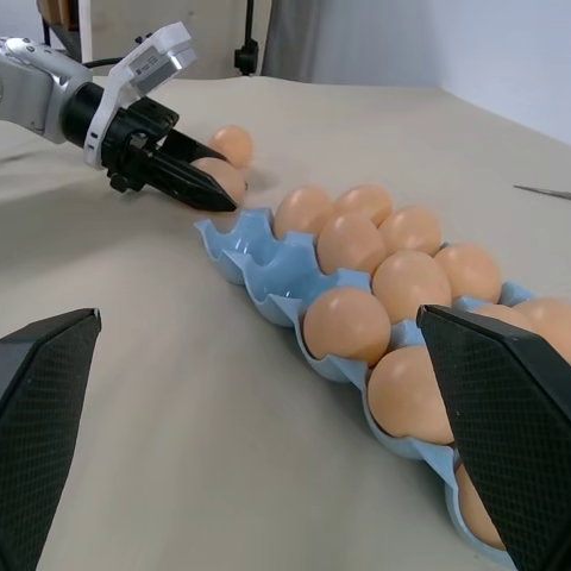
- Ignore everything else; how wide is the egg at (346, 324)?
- From the image, the width of the egg at (346, 324) is estimated at 4.0 cm.
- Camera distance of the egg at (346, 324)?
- The range from the camera to the egg at (346, 324) is 21.4 cm.
